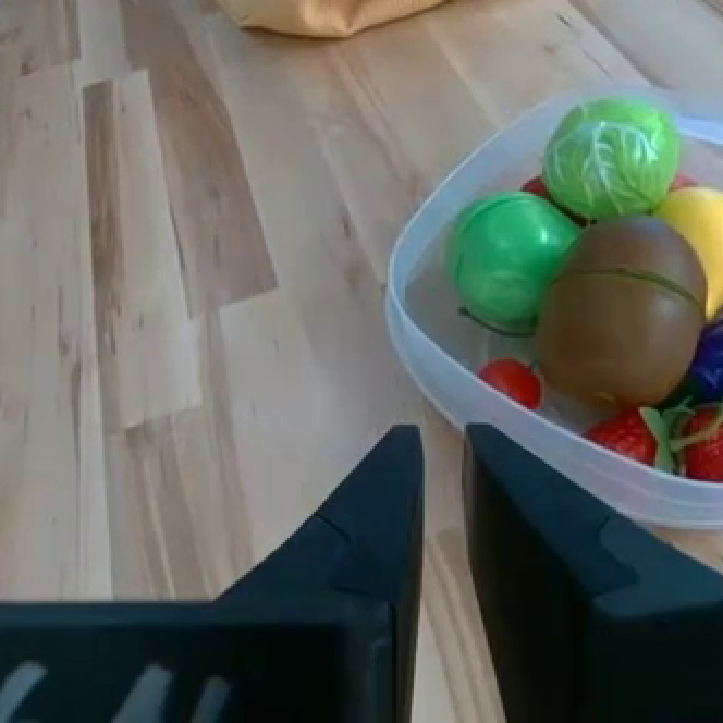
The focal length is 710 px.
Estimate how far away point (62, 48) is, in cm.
50.6
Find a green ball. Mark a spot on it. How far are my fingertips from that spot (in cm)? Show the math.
Where the fingertips would meet: at (454, 459), depth ≈ 10.9 cm
Green ball: at (615, 144), depth ≈ 25.1 cm
Forward = object depth - fingertip depth = 25.1 - 10.9 = 14.2 cm
Right of the fingertips ≈ 7.0 cm
Down from the fingertips ≈ -8.7 cm
Distance = √(forward² + right² + down²) = √(14.2² + 7.0² + (-8.7)²) = 18.1 cm
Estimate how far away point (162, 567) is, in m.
0.26
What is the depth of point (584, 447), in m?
0.22
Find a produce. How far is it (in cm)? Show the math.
Position in the image: (619, 329)
Opposite edges: (592, 404), (654, 218)
Apparent size = √((654 - 592)² + (404 - 218)²) = 196 px
True size ≈ 6.3 cm
Depth = focal length · true size / apparent size = 710 · 6.3 / 196 = 22.8 cm
